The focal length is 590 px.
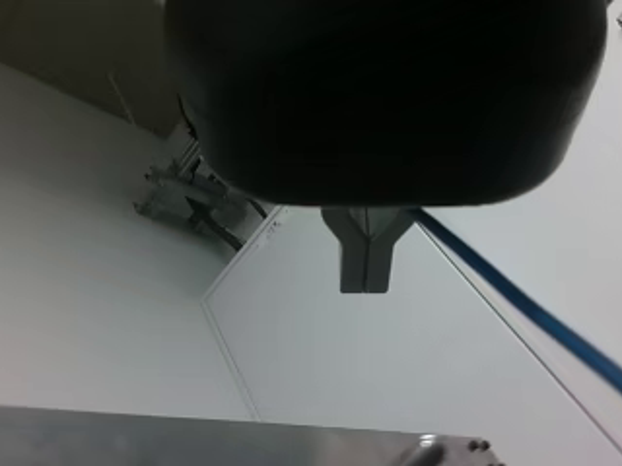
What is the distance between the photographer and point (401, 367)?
1293 millimetres

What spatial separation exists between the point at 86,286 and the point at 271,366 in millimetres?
516

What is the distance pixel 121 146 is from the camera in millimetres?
2344

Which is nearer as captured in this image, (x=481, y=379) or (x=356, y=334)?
(x=481, y=379)

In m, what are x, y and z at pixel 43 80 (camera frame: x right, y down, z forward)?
(-1.022, -0.583, 2.308)

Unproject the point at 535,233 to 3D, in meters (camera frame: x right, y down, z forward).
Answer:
(0.539, 0.002, 1.411)

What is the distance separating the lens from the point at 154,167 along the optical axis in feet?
6.366

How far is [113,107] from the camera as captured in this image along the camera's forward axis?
250.9 centimetres

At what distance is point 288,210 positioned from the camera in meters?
1.688

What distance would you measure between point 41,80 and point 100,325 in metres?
1.291

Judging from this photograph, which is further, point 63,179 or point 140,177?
point 140,177

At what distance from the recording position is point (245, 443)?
0.396m

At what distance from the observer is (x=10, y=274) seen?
4.495ft

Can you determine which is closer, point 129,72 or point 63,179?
point 63,179

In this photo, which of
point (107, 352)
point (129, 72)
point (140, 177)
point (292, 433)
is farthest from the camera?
point (129, 72)

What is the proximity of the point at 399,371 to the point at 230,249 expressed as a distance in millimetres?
1066

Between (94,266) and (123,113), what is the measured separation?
44.76 inches

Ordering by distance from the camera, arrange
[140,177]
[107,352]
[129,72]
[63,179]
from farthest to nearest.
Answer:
[129,72], [140,177], [63,179], [107,352]

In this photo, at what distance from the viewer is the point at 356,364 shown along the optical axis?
137.4 cm

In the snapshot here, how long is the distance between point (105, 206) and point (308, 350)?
85.8cm

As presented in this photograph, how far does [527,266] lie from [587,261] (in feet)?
0.447

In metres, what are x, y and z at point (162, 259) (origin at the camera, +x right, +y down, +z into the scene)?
(-0.469, 0.083, 1.873)

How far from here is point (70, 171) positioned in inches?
75.85
